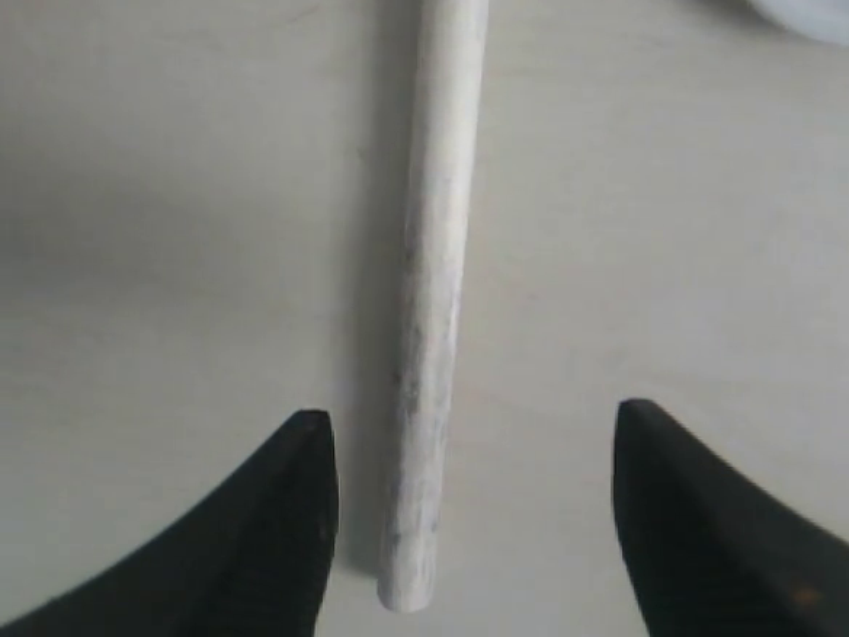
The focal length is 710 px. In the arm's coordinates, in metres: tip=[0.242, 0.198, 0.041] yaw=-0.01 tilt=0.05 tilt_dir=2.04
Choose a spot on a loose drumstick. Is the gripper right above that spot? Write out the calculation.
Loose drumstick: pixel (429, 274)
Where the gripper would land: (472, 328)
Offset right in the picture ≈ -0.011 m
Offset up in the picture ≈ 0.013 m
Picture right, in the arm's axes = (cos(yaw), sin(yaw)) = (cos(-0.01), sin(-0.01)) = (1.000, -0.010)
Picture up, in the arm's axes = (-sin(yaw), cos(yaw)) = (0.010, 1.000)
Move = offset right × picture right + offset up × picture up = -0.011 × (1.000, -0.010) + 0.013 × (0.010, 1.000) = (-0.011, 0.013) m
Target = tip + move = (0.242, 0.198) + (-0.011, 0.013) = (0.231, 0.211) m
Length of the move = √((-0.011)² + 0.013²) = 0.017 m
Lined up (within 0.02 m)? 0.017 < 0.02, so yes
